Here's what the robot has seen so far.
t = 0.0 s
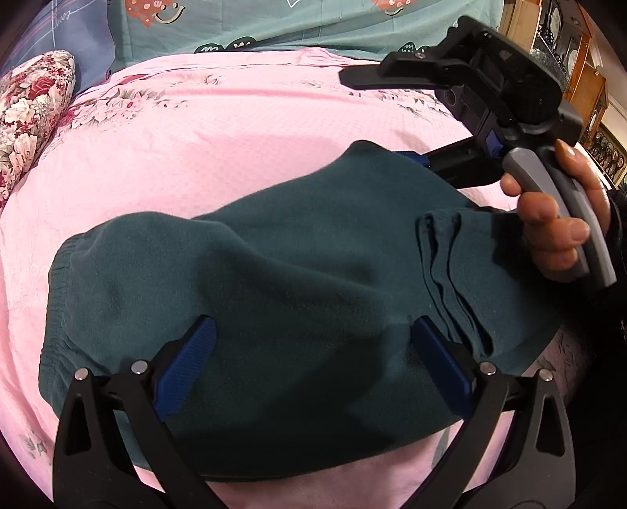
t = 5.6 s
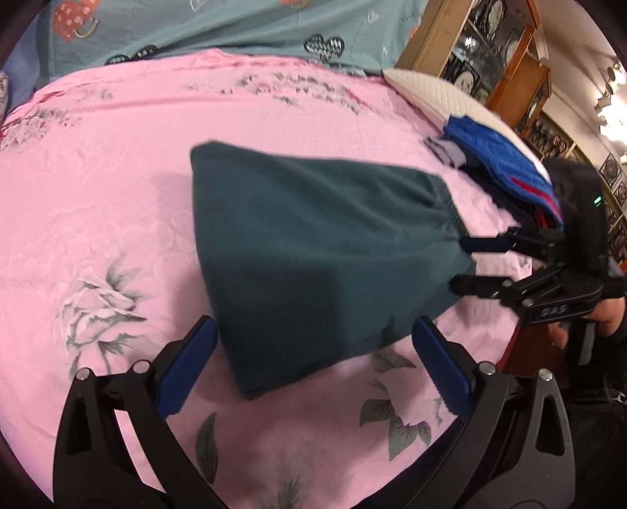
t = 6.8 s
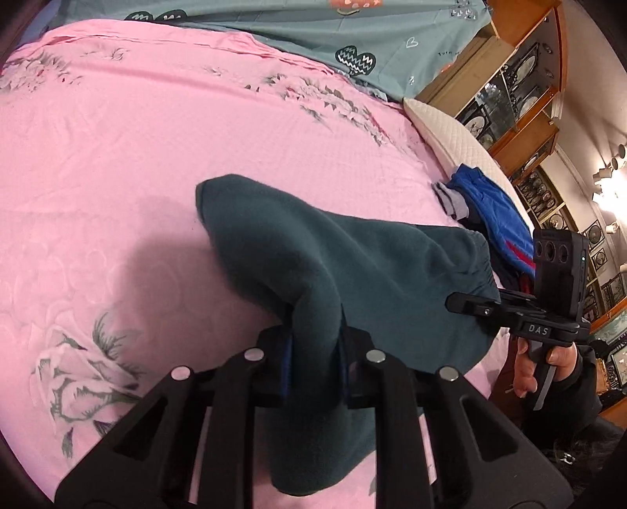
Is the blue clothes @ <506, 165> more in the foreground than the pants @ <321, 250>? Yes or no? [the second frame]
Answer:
No.
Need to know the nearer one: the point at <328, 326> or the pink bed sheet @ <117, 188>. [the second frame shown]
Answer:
The point at <328, 326>.
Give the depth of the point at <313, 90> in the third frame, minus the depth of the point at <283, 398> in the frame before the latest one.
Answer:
29.0 cm.
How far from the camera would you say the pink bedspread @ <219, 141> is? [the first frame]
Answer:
Approx. 21.4 cm.
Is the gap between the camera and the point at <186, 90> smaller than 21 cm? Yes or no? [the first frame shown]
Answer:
No.
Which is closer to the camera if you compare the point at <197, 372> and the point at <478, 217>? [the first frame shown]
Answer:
The point at <197, 372>.
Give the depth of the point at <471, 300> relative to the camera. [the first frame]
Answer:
Approx. 12.8 cm.
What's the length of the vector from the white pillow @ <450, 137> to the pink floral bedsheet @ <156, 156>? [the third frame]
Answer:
Approx. 80.3 cm.
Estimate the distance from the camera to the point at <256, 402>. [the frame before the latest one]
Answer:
Approx. 10.5 cm.
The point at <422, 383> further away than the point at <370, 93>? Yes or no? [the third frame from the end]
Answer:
No.
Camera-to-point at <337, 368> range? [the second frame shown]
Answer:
Approx. 12.9 cm.
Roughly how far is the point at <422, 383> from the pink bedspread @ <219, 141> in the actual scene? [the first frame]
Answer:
Approx. 25.8 cm.
